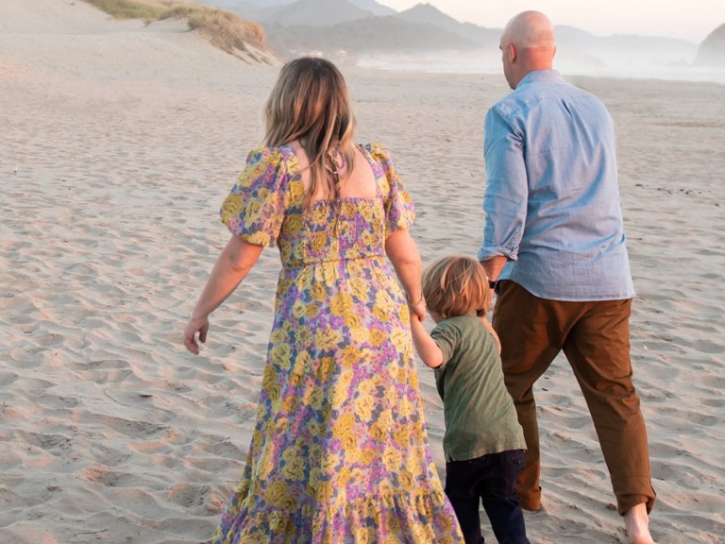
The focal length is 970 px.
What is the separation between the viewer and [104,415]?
14.9 ft

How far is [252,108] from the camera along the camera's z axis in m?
20.2

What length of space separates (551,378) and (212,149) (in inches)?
342

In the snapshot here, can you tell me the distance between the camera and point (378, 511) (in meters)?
3.06

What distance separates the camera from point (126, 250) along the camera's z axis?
7.45 meters

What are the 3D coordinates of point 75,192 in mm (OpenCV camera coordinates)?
(-2825, -789, 9495)

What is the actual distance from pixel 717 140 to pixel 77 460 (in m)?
15.6

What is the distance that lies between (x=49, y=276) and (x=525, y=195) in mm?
4247

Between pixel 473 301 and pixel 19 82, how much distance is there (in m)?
19.7

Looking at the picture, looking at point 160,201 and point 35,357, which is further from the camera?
point 160,201

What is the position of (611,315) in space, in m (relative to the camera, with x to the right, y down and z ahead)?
(0.90, 0.16, 3.53)

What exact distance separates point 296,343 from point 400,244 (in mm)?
457

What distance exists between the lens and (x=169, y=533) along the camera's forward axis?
356 cm

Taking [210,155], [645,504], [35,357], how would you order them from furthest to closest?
[210,155], [35,357], [645,504]

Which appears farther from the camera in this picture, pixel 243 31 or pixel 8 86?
pixel 243 31

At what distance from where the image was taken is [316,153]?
114 inches

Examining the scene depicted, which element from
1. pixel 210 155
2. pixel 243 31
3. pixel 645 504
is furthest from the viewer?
pixel 243 31

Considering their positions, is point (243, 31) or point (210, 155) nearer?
point (210, 155)

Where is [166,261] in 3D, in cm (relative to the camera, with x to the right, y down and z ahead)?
(-146, -8, 723)

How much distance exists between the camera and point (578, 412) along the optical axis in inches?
196

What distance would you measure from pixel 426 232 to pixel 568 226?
4.90 meters

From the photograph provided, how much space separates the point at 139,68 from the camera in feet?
88.5

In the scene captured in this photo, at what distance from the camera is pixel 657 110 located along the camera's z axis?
24.3 m
